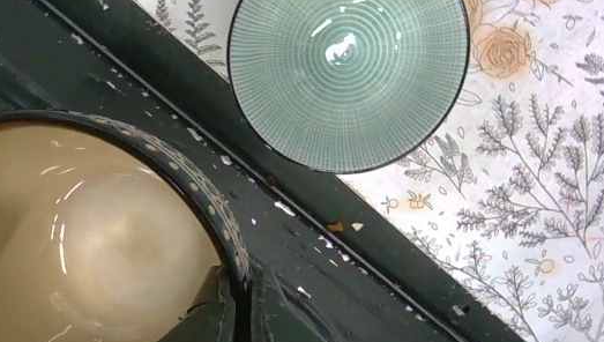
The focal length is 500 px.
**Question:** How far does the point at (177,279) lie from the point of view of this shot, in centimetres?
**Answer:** 16.8 centimetres

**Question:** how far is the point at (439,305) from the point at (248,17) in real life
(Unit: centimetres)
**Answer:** 23.2 centimetres

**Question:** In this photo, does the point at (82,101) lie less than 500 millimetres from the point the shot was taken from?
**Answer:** yep

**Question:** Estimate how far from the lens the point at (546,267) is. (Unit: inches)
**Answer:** 13.2 inches

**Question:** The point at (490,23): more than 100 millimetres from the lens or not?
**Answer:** yep

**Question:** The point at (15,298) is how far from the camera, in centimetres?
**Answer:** 15.9 centimetres

